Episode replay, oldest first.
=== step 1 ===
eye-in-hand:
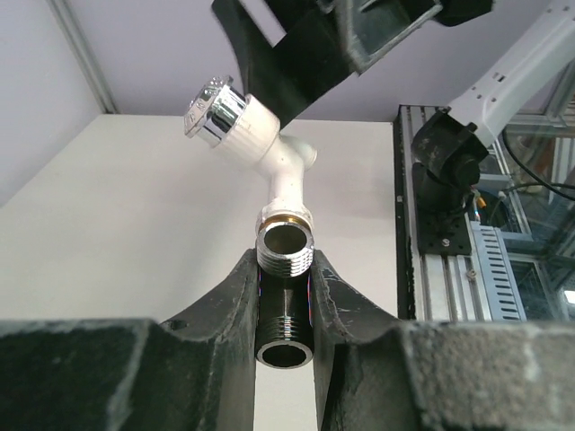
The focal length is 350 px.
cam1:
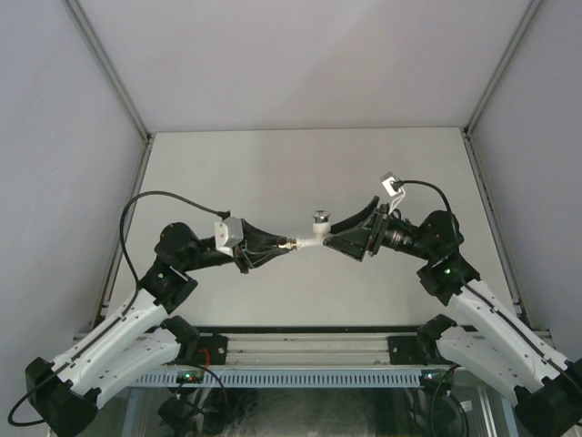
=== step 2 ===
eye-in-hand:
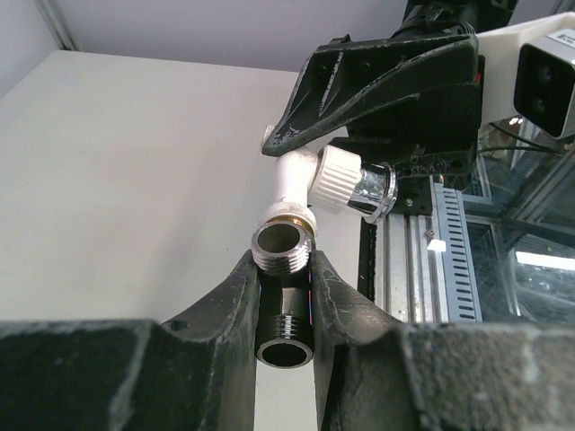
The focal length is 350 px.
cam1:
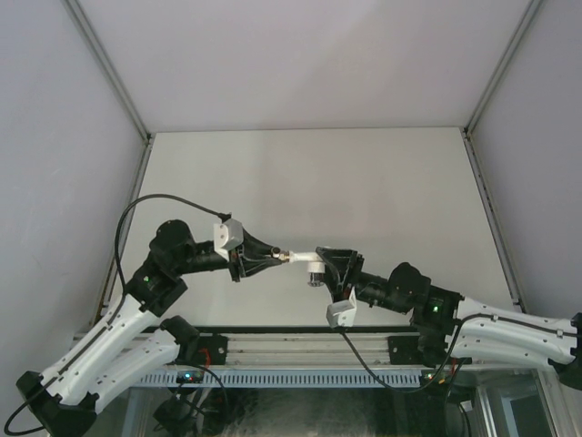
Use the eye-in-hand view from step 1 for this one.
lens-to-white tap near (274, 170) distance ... 0.191 m
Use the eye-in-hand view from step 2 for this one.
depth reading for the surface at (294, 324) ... 0.119 m
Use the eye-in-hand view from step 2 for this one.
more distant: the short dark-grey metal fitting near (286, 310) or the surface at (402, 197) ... the surface at (402, 197)
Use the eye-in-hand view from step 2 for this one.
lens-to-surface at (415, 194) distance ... 0.522 m
